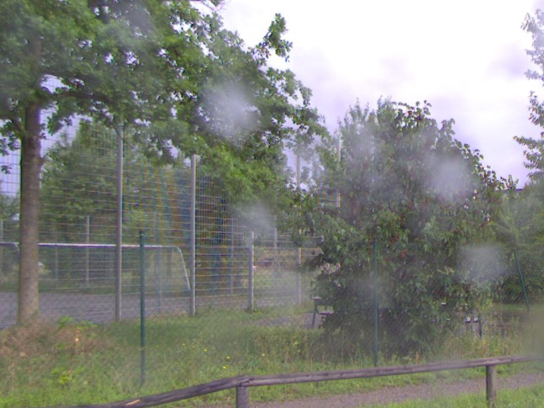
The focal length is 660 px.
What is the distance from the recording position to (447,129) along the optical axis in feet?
34.4

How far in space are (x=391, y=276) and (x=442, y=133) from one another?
98.9 inches

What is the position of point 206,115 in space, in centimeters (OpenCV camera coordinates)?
(-126, -172, 1381)

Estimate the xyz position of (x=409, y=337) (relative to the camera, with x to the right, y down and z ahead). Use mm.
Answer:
(2060, 1920, 9563)

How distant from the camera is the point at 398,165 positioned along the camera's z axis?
10.2 metres

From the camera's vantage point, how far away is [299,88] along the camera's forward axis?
13536mm

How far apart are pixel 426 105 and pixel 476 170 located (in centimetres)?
149

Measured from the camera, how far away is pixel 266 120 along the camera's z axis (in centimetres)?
1248

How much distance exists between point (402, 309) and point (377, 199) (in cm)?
174

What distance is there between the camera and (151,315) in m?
17.1

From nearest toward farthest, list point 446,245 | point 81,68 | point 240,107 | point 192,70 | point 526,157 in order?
point 446,245, point 192,70, point 81,68, point 240,107, point 526,157

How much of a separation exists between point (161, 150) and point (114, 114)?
3057mm

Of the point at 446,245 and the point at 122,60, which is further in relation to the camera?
the point at 122,60

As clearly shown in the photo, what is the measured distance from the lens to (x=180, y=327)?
14524 millimetres

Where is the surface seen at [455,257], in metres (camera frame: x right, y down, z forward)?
(2.73, 0.76, 9.46)

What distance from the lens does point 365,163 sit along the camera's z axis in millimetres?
10661

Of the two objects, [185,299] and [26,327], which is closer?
[26,327]

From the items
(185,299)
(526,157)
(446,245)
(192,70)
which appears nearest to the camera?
(446,245)

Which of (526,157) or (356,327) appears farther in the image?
(526,157)

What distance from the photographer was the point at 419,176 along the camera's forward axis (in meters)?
9.66

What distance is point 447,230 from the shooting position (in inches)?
359

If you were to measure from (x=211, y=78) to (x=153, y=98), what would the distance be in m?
4.49

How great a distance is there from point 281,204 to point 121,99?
10.6ft
